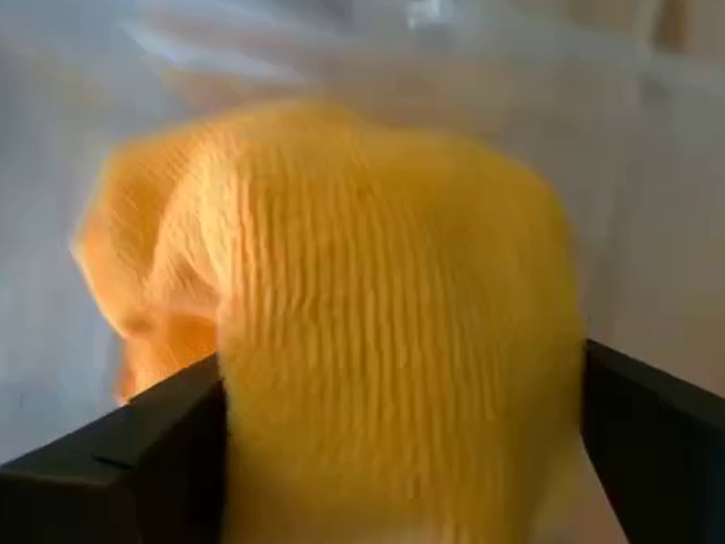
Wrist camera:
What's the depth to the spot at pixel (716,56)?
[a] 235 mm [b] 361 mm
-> [a]
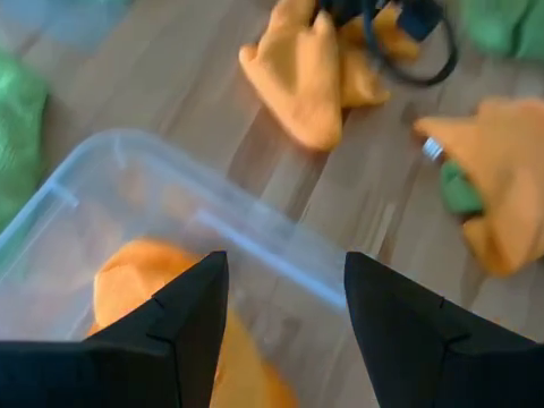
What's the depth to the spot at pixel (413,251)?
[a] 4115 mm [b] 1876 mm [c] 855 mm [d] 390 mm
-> [d]
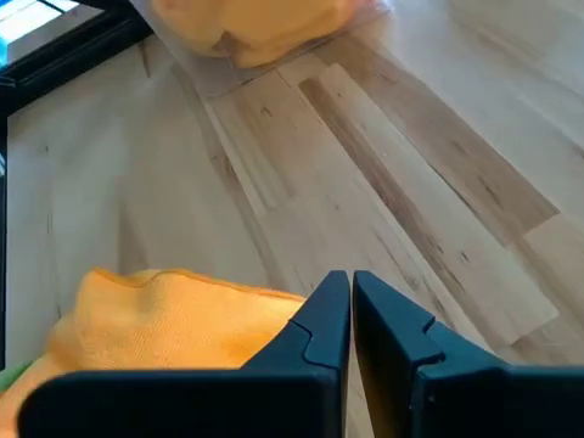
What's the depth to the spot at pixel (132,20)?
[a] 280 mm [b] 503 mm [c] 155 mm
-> [b]
